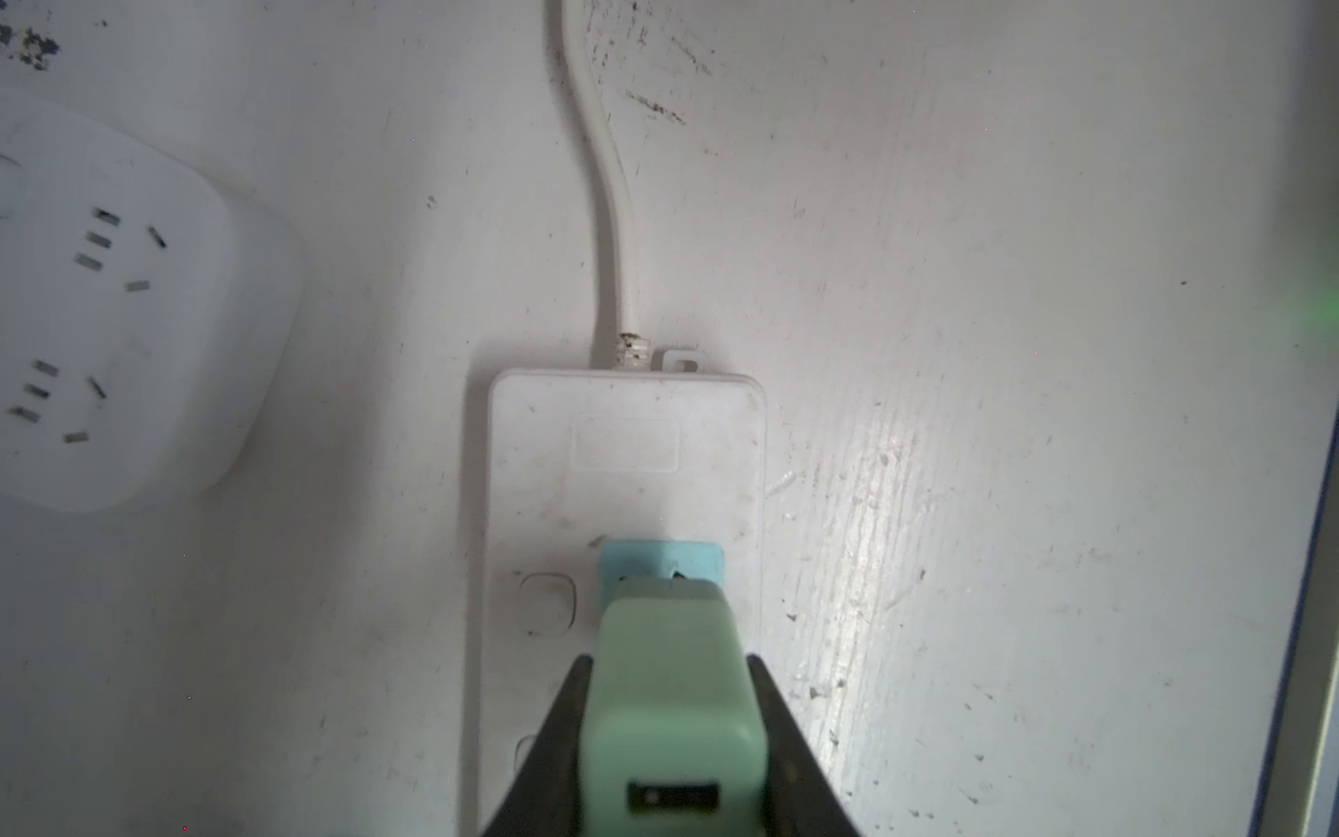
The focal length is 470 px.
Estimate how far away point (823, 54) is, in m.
0.162
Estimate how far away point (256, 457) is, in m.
0.158
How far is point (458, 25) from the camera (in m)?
0.159
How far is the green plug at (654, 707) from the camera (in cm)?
6.4
